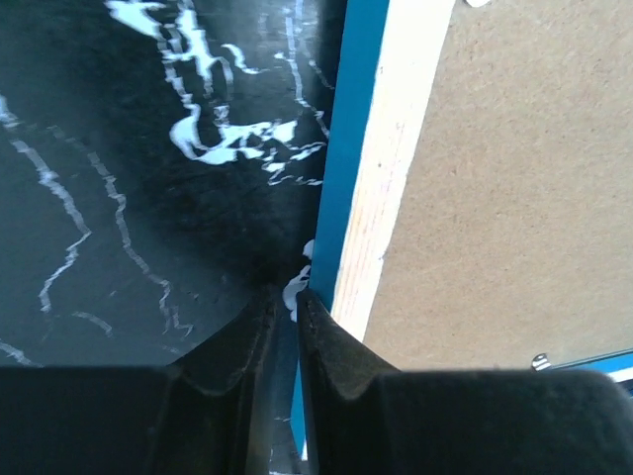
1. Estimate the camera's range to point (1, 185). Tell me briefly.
Its depth is about 9.8 cm.
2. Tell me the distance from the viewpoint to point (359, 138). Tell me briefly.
Around 10.7 cm.
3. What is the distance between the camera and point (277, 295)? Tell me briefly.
About 14.9 cm.
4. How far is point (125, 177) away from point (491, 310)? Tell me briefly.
It's about 15.3 cm.
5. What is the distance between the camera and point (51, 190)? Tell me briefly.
It's roughly 10.2 cm from the lens.
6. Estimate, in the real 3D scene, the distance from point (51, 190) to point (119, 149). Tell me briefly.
Straight line: 2.0 cm.
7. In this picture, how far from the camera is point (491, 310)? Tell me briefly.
The depth is 18.5 cm.
